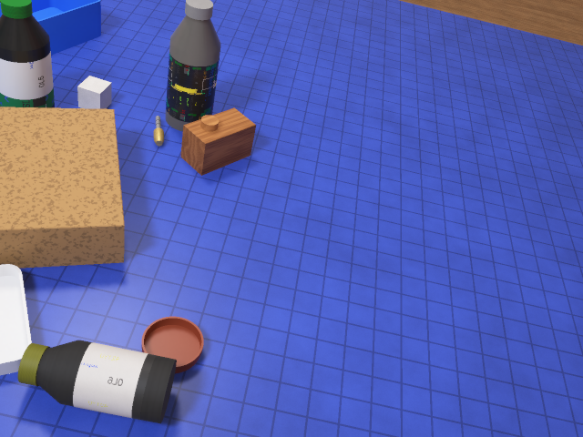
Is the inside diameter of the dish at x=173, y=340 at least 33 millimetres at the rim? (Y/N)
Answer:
Y
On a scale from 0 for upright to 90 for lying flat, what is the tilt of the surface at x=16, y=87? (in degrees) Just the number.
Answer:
0
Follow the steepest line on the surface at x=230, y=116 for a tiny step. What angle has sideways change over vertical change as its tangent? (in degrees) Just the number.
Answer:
90
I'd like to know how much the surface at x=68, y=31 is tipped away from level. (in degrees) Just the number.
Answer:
90
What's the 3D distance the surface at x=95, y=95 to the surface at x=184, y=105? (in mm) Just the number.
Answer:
107
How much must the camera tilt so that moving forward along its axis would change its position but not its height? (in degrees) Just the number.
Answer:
42
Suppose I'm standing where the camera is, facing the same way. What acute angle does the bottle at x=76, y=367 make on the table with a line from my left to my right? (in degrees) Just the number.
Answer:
6
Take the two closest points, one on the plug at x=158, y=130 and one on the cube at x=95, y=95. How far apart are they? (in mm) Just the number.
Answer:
62
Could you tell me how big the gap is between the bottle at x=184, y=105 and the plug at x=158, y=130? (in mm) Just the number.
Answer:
8
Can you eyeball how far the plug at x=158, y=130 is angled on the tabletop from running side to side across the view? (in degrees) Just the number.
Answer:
79
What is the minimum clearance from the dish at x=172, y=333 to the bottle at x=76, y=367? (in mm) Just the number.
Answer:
7
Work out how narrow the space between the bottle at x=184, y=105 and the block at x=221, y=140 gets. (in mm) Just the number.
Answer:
28
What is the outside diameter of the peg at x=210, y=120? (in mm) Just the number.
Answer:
20
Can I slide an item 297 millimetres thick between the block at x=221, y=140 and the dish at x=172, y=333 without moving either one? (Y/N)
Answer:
N
